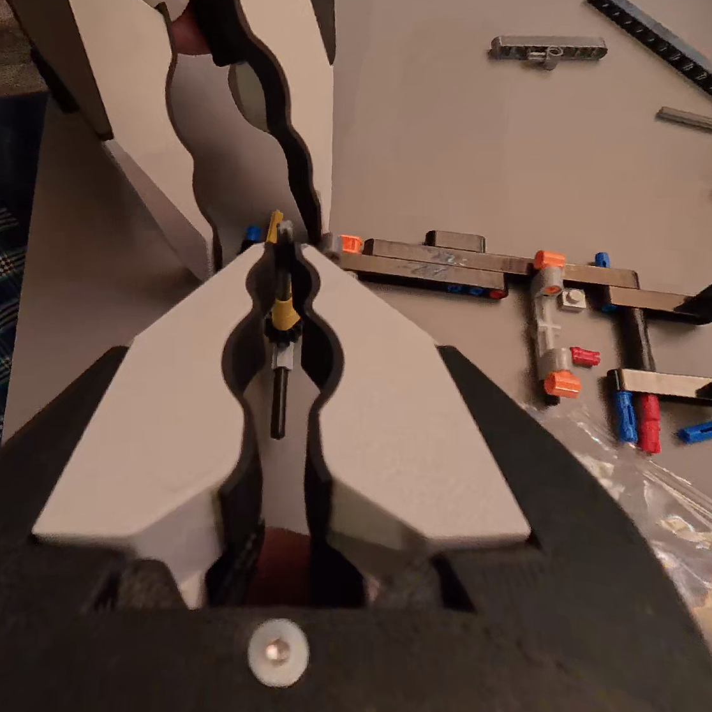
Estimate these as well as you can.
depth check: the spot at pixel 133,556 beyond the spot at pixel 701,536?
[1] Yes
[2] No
2
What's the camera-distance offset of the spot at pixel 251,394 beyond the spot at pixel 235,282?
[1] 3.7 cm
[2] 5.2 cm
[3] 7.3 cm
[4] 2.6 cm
3
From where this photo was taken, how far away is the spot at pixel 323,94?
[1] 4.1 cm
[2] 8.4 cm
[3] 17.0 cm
3
